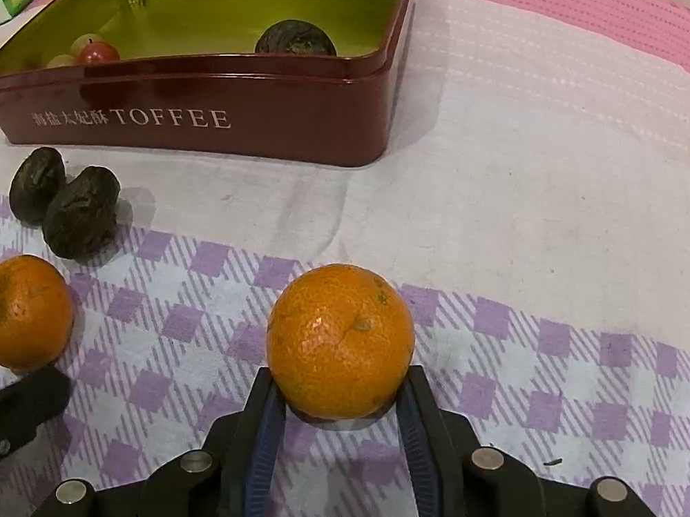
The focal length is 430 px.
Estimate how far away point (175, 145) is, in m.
0.178
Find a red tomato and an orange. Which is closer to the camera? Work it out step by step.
Red tomato: pixel (98, 50), depth ≈ 19.4 cm
Orange: pixel (340, 337), depth ≈ 10.4 cm
Depths: 10.4 < 19.4
Answer: orange
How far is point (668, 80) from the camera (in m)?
0.212
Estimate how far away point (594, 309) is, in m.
0.138
